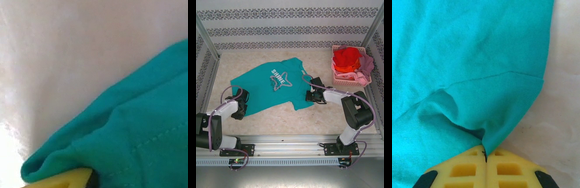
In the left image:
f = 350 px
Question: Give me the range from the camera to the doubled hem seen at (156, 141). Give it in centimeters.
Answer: The camera is separated from the doubled hem seen at (156, 141) by 8.8 cm.

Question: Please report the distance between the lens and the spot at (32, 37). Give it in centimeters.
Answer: The camera is separated from the spot at (32, 37) by 9.1 cm.

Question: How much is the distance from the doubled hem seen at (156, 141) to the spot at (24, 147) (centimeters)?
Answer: distance from the doubled hem seen at (156, 141) to the spot at (24, 147) is roughly 3.6 cm

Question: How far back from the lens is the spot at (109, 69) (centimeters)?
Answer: Measured from the camera, the spot at (109, 69) is 9.1 cm away.

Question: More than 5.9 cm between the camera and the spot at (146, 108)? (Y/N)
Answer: Y

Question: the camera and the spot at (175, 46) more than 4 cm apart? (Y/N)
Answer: Y

